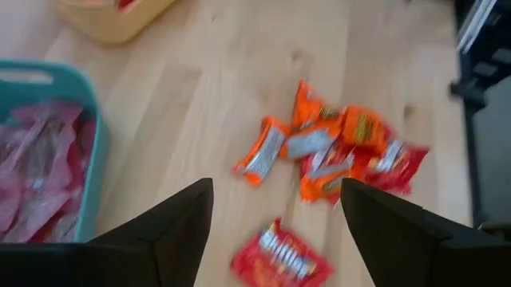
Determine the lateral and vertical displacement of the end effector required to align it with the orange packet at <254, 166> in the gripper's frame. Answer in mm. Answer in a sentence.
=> The sideways and vertical offset from the gripper's axis to the orange packet at <254, 166> is 15mm left and 65mm down.
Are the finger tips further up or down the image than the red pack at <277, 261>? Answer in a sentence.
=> The finger tips are further up in the image.
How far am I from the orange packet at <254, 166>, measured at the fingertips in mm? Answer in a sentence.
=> The distance separating the orange packet at <254, 166> from the fingertips is 181mm.
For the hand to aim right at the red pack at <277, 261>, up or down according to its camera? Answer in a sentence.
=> To line up on the red pack at <277, 261>, the camera view shows the gripper should go down.
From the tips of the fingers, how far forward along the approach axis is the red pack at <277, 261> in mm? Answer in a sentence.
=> Depth-wise, along the approach, the red pack at <277, 261> lies in front of the fingers by 110mm.
